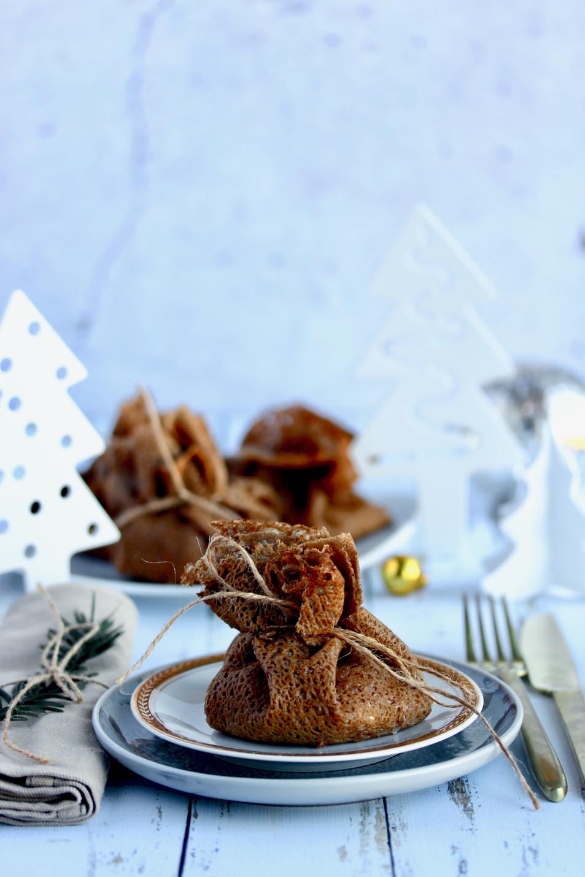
The picture puts the stacked plate located at x=286, y=771 at a depth of sixty-three centimetres.
Based on the photo, the length of the stacked plate located at x=286, y=771 is estimated at nineteen centimetres.
